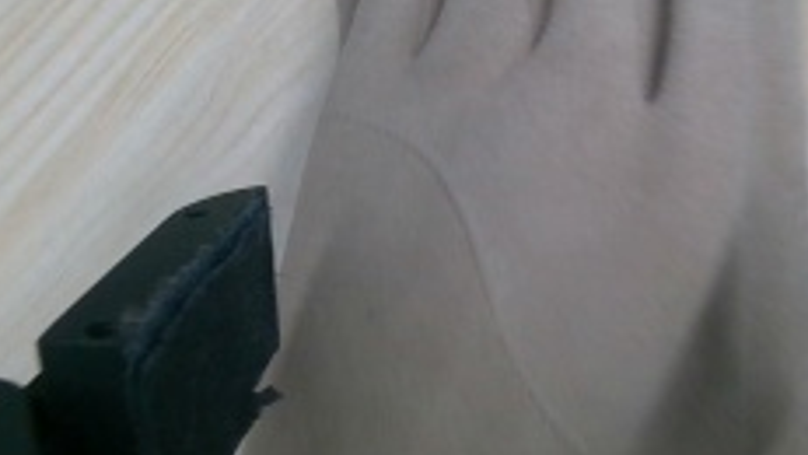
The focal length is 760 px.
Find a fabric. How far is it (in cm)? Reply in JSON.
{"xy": [536, 439], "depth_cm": 12.6}
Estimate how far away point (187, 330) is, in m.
0.072
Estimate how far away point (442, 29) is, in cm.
17.0
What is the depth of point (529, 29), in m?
0.174
